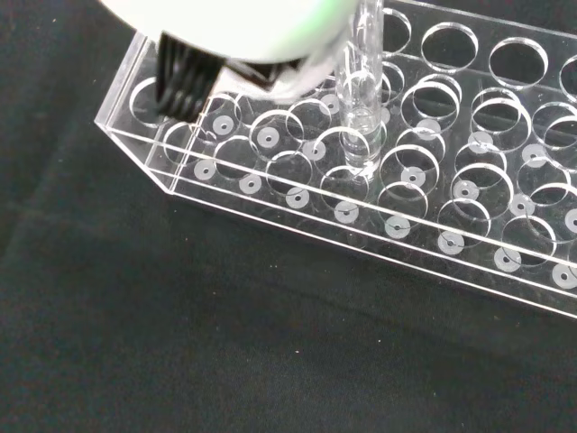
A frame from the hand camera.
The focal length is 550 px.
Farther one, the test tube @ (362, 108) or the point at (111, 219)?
point at (111, 219)
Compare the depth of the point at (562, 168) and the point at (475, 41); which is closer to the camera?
point at (475, 41)
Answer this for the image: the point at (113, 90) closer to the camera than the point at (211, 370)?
Yes.
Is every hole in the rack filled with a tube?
No, most of the holes in view are empty.
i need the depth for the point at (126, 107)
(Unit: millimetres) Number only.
207
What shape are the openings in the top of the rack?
Round, like circles
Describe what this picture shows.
A clear plastic rack with rows of round holes sits on a black surface, with a clear tube standing in it and part of a white and black gripper above.
